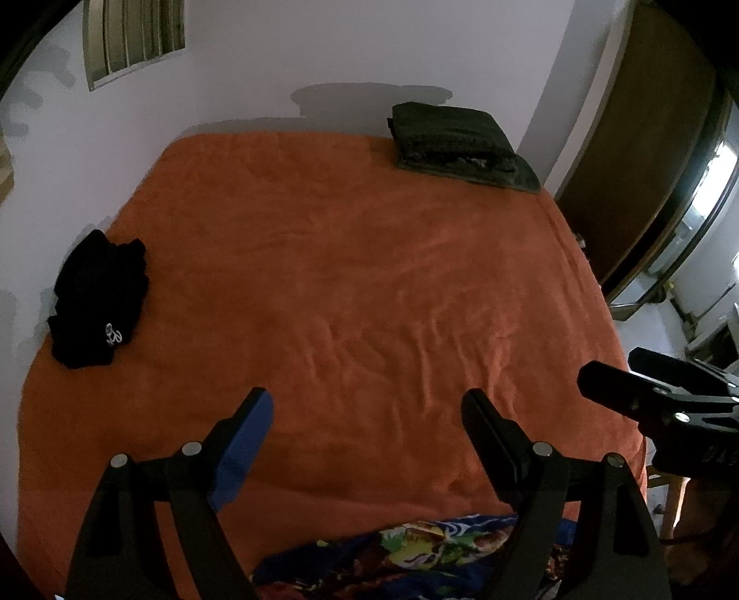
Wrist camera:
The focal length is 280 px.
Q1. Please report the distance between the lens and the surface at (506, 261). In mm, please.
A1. 587 millimeters

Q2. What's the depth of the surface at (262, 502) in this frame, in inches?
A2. 11.4 inches

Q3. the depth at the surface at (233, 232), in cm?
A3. 54.3 centimeters

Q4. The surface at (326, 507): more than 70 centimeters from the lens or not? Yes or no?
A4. No

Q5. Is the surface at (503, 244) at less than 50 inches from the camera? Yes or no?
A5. Yes

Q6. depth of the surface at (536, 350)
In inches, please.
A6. 18.5 inches

